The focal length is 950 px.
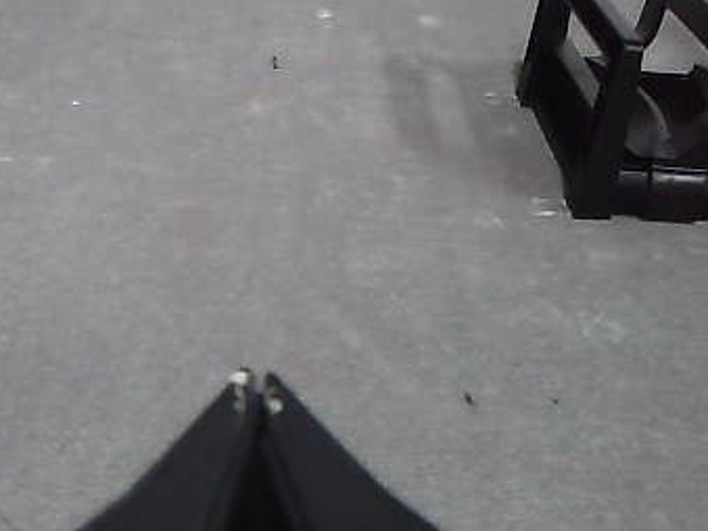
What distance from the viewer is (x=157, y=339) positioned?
0.31 m

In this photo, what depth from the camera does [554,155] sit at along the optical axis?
1.495 ft

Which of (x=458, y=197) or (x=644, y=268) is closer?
(x=644, y=268)

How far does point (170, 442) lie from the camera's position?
0.916 feet

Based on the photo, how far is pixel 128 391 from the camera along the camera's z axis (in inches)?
11.52

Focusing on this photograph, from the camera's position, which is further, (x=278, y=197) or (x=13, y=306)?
(x=278, y=197)

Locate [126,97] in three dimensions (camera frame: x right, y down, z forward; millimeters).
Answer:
(-112, -83, 454)

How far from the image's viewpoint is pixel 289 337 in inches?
12.77

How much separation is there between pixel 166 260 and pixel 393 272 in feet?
0.28

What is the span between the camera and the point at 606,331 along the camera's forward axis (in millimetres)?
351

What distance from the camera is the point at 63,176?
0.39 meters

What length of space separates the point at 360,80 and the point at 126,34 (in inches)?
5.33

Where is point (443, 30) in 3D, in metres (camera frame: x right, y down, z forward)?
(0.054, -0.141, 0.571)

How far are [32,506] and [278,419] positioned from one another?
0.17 meters

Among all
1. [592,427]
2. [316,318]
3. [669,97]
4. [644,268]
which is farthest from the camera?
[669,97]

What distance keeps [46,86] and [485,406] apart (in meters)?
0.27

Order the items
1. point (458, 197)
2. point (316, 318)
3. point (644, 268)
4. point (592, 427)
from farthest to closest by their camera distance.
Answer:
point (458, 197) > point (644, 268) > point (316, 318) > point (592, 427)

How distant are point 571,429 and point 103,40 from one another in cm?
33.4

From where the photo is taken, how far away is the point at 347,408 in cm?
30.1

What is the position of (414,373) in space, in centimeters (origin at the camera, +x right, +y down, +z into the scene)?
(2.0, 3.5, 31.8)

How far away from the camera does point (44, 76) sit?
18.15 inches

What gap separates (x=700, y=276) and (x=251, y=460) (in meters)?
0.31
